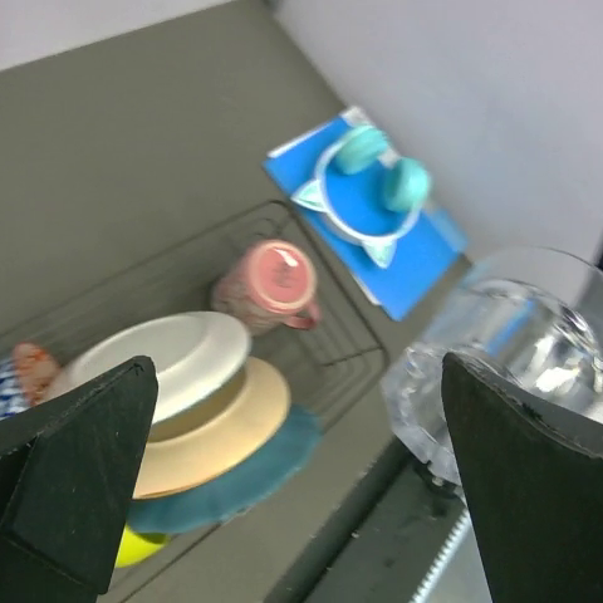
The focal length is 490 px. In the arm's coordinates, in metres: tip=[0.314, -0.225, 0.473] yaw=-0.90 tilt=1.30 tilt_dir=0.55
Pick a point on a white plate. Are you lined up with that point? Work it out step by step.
White plate: pixel (199, 351)
Spot straight below the gripper: (125, 470)
Gap right in the picture ≈ 0.033 m
Gap up in the picture ≈ 0.091 m
Picture right, in the arm's axes = (cos(yaw), sin(yaw)) = (cos(-0.90), sin(-0.90)) = (0.622, -0.783)
Picture up, in the arm's axes = (-sin(yaw), cos(yaw)) = (0.783, 0.622)
Move = gap right · picture right + gap up · picture up = 0.033 · (0.622, -0.783) + 0.091 · (0.783, 0.622) = (0.092, 0.031) m
Target = tip + move = (0.314, -0.225) + (0.092, 0.031) = (0.406, -0.194) m
Length of the move = √(0.092² + 0.031²) = 0.097 m
Lined up (within 0.02 m)? 0.097 ≥ 0.02, so no
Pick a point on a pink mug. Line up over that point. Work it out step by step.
Pink mug: pixel (268, 289)
Spot straight below the gripper: (125, 470)
Gap right in the picture ≈ 0.107 m
Gap up in the picture ≈ 0.178 m
Picture right, in the arm's axes = (cos(yaw), sin(yaw)) = (cos(-0.90), sin(-0.90)) = (0.622, -0.783)
Picture up, in the arm's axes = (-sin(yaw), cos(yaw)) = (0.783, 0.622)
Move = gap right · picture right + gap up · picture up = 0.107 · (0.622, -0.783) + 0.178 · (0.783, 0.622) = (0.206, 0.027) m
Target = tip + move = (0.314, -0.225) + (0.206, 0.027) = (0.520, -0.198) m
Length of the move = √(0.206² + 0.027²) = 0.208 m
Lined up before moving (within 0.02 m)? 0.208 ≥ 0.02, so no
